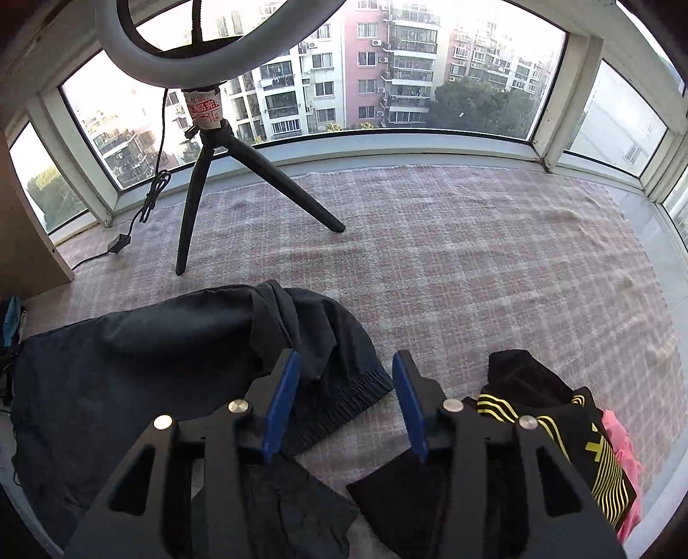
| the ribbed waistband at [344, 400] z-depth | 204 millimetres |
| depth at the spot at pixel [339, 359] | 213 millimetres |
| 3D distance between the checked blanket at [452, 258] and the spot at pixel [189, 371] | 294 millimetres |
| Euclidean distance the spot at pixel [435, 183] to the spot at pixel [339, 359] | 285 millimetres |
